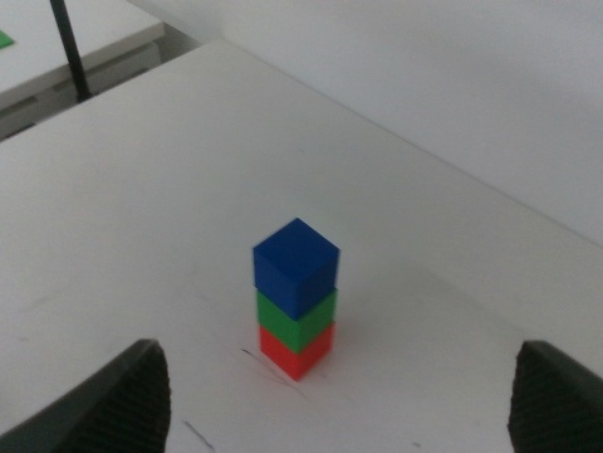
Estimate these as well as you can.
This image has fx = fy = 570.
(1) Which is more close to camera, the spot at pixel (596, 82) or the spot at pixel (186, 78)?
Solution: The spot at pixel (596, 82).
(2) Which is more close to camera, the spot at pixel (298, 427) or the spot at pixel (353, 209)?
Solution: The spot at pixel (298, 427).
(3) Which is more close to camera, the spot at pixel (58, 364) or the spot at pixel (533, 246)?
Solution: The spot at pixel (58, 364).
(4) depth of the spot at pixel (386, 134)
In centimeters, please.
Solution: Around 79.0 cm.
